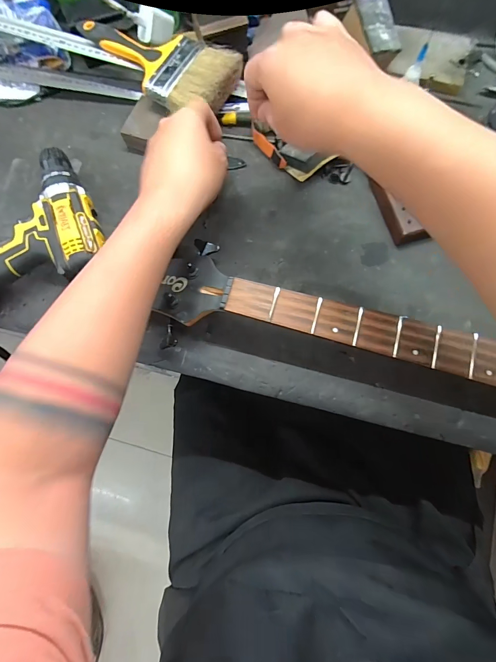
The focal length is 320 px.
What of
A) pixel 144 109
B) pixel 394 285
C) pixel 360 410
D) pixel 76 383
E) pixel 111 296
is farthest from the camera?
pixel 144 109

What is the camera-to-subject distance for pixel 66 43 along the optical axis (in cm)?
44.8

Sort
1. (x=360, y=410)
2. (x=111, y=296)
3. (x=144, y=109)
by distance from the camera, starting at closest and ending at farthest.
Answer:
(x=111, y=296)
(x=360, y=410)
(x=144, y=109)

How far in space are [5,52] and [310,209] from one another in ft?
1.657

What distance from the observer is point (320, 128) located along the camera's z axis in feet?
0.817

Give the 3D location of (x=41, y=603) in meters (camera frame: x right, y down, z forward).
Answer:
(-0.111, 0.146, 0.170)

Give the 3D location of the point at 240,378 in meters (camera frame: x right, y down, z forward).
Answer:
(-0.009, 0.055, 0.366)

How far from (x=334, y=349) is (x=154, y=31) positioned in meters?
0.531

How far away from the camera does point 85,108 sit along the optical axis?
476 millimetres

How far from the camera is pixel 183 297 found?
349mm

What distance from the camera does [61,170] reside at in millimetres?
398

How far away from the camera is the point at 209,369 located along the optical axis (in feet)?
1.212

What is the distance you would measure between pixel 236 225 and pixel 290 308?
157 mm

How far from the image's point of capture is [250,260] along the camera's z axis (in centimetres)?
40.3

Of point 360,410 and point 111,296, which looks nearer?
point 111,296

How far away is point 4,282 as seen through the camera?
1.291 ft

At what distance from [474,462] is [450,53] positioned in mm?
702

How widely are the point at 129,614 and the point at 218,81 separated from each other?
3.990 feet

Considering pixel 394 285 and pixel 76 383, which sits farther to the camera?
pixel 394 285

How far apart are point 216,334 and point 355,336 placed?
0.513 feet

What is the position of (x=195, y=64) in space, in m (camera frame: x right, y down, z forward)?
(-0.069, -0.348, 0.415)

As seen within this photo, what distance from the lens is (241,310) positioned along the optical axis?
0.328 meters
